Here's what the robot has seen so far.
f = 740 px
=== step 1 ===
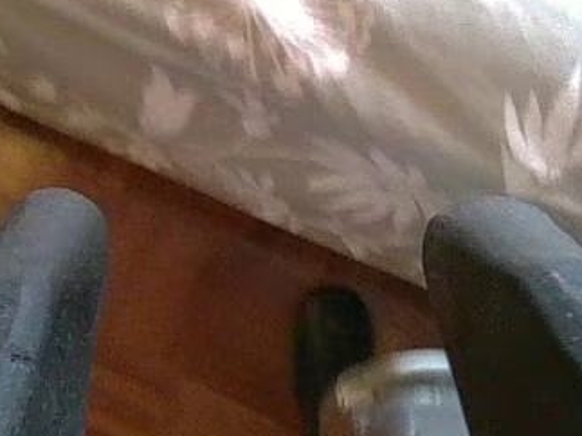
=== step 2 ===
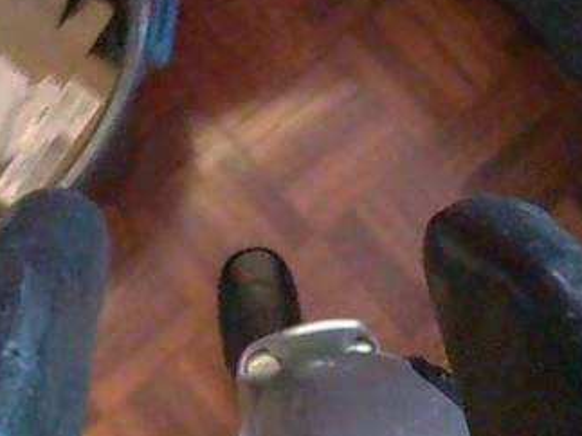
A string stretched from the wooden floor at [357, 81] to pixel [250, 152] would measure 5 in.
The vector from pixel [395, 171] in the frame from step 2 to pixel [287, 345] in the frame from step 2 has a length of 15 in.
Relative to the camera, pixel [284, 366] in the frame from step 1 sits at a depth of 27 in.
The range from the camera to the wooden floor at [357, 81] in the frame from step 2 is 26 in.
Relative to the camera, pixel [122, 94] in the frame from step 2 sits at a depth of 14 in.
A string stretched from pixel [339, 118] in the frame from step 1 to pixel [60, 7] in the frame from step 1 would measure 5 in.
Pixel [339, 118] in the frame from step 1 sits 12 in from the camera.
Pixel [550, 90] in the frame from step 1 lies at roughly 10 in from the camera.
